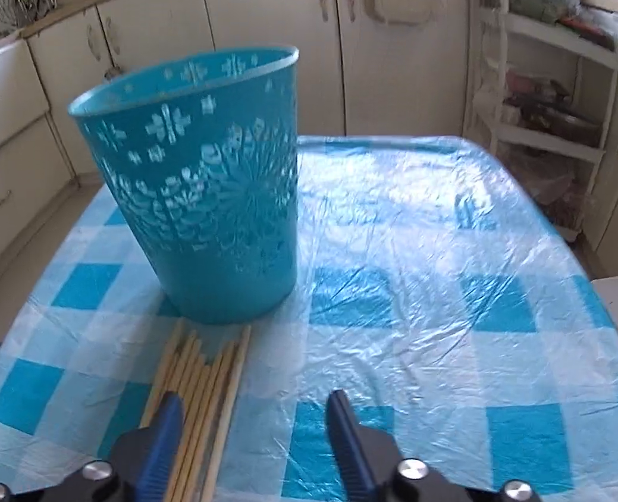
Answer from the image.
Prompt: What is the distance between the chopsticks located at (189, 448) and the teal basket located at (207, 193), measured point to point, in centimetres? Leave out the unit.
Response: 13.2

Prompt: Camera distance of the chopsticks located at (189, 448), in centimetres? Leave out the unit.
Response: 16.5

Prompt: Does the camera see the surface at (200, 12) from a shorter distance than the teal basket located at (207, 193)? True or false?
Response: false

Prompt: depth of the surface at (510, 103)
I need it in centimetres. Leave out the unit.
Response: 76.4

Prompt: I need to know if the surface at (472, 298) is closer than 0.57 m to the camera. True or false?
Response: true

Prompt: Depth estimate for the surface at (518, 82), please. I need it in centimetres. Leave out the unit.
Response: 81.3

